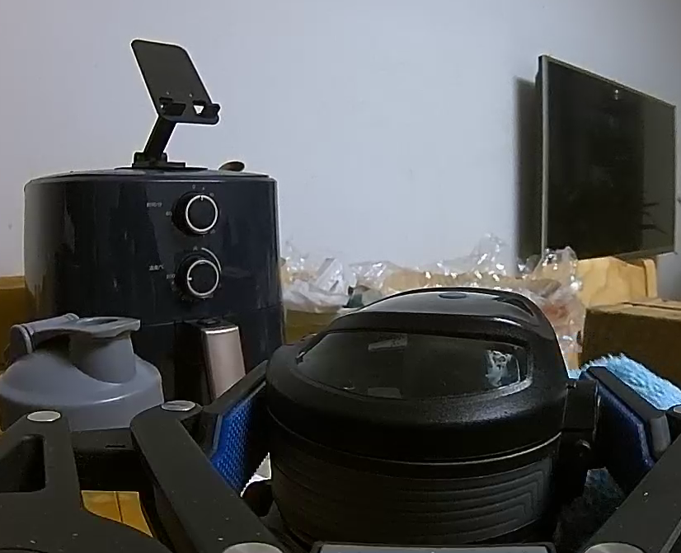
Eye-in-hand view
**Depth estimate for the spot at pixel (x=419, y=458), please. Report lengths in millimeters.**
Estimated at 100 mm.

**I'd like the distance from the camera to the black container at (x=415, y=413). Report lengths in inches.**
Roughly 3.9 in.

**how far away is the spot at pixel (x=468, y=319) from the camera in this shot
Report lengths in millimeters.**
It's roughly 114 mm from the lens.

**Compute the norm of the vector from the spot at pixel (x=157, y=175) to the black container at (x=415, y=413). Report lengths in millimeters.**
That's roughly 463 mm.

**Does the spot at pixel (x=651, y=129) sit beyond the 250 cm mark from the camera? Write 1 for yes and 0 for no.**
0

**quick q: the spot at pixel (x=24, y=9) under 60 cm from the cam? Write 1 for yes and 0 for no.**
0

